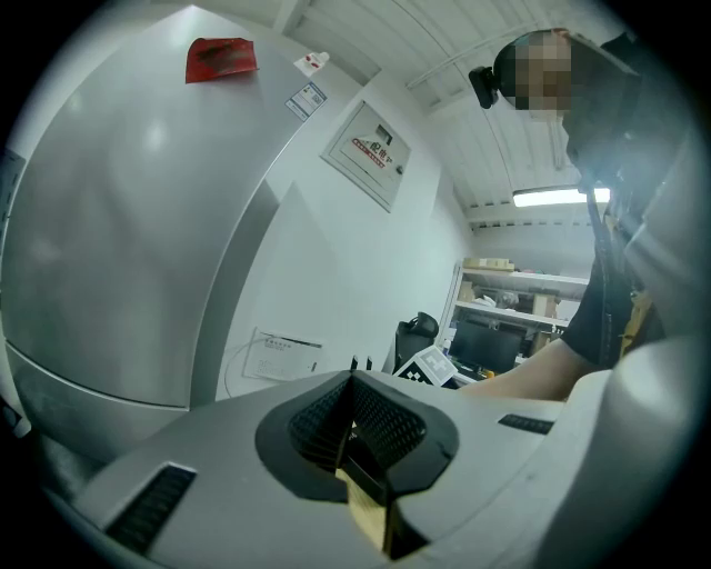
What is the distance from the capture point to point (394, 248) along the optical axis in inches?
37.76

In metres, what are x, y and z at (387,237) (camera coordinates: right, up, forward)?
(0.191, 0.261, 0.914)

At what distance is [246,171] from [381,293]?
824 millimetres

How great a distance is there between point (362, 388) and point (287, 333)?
650mm

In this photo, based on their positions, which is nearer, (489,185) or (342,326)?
(342,326)

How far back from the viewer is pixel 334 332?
0.792 m

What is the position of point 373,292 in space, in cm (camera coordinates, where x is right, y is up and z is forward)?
(11.2, -5.1, 90.5)

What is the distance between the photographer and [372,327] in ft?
3.048

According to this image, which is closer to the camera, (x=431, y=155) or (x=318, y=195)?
(x=318, y=195)

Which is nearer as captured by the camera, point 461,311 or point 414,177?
point 414,177

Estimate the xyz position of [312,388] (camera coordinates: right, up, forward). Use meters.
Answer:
(-0.022, -0.057, 0.081)

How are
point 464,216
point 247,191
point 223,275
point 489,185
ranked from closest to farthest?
point 247,191
point 223,275
point 489,185
point 464,216

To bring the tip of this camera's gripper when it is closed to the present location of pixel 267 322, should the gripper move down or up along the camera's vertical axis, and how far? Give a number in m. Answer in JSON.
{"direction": "down", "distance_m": 0.102}

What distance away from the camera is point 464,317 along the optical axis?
212.5 cm

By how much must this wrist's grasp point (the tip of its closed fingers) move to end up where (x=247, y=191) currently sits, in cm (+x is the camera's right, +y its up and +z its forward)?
(-21.1, 23.0, 15.6)

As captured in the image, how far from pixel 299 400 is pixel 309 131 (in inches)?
36.28

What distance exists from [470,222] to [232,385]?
3.175 meters

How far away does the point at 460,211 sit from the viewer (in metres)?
1.966

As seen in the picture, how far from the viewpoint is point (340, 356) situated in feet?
2.715

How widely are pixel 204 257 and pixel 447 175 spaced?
241.1 centimetres

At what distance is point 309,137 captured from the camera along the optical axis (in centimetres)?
59.4

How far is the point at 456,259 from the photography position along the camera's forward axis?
1954 millimetres

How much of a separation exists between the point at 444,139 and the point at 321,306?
194.2cm

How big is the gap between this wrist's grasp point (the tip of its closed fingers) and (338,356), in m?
0.784

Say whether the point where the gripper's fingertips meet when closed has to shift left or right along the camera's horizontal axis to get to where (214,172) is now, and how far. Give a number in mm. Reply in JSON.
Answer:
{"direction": "left", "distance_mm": 253}

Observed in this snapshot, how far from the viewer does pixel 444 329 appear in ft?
5.917

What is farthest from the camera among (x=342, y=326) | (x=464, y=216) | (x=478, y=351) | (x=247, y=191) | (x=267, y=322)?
(x=464, y=216)
